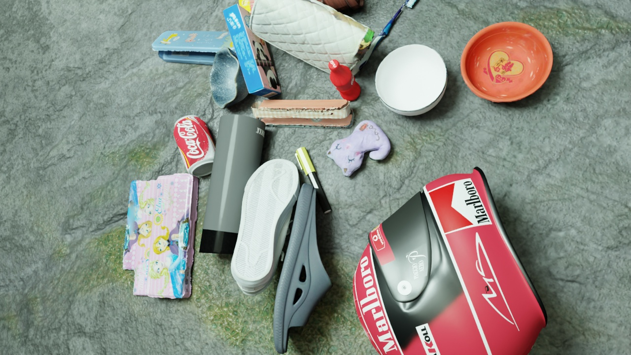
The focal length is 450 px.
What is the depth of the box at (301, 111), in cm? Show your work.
Edges: (252, 112), (351, 112)
Physical span across the view ≈ 17.8 cm
Apparent span = 351 − 252 = 99 px
Depth = focal length × physical span / apparent span = 450 × 17.8 / 99 = 80.9 cm
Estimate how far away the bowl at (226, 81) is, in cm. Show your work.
Edges: (217, 51), (234, 104)
Physical span across the view ≈ 10.3 cm
Apparent span = √((234 − 217)² + (104 − 51)²) = 56 px
Depth = focal length × physical span / apparent span = 450 × 10.3 / 56 = 82.8 cm
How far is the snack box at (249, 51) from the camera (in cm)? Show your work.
Edges: (237, 4), (267, 97)
Physical span across the view ≈ 17.5 cm
Apparent span = √((267 − 237)² + (97 − 4)²) = 98 px
Depth = focal length × physical span / apparent span = 450 × 17.5 / 98 = 80.4 cm
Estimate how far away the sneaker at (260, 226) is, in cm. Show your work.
Edges: (280, 158), (242, 292)
Physical span across the view ≈ 23.1 cm
Apparent span = √((280 − 242)² + (292 − 158)²) = 139 px
Depth = focal length × physical span / apparent span = 450 × 23.1 / 139 = 74.8 cm
